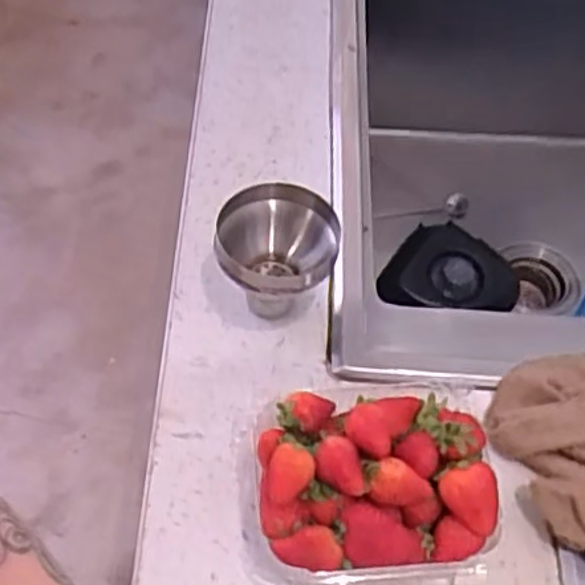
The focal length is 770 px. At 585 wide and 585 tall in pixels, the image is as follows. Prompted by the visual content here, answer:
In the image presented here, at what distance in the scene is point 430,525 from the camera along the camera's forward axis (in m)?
0.455

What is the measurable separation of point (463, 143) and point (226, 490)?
71.5 centimetres

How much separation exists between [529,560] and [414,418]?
0.116 metres

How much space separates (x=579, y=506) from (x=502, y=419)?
0.248 ft

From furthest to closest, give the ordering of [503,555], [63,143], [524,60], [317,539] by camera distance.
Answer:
[63,143] > [524,60] > [503,555] > [317,539]

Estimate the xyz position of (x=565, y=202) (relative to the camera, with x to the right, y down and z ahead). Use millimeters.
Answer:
(351, -115, 1050)

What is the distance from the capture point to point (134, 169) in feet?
5.438

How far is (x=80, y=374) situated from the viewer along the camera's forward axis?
4.636 feet

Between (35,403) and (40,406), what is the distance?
0.011 meters

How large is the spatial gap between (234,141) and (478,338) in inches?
10.31

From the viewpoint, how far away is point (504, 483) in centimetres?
51.2

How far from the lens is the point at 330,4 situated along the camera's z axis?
0.781 m

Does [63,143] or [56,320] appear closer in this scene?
[56,320]

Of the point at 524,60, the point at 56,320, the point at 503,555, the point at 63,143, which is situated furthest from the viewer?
the point at 63,143

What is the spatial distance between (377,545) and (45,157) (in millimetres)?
1420

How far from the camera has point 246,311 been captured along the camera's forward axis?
58.1cm

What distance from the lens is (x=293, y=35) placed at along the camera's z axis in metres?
0.777

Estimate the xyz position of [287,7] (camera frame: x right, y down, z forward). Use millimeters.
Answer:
(-8, -287, 806)

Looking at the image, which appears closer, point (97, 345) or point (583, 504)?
point (583, 504)

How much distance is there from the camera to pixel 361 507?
441 mm

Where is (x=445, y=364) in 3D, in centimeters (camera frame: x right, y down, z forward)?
(10.7, 5.2, 55.9)

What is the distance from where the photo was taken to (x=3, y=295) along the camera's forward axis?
1492mm

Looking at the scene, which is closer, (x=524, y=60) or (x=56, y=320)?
(x=524, y=60)
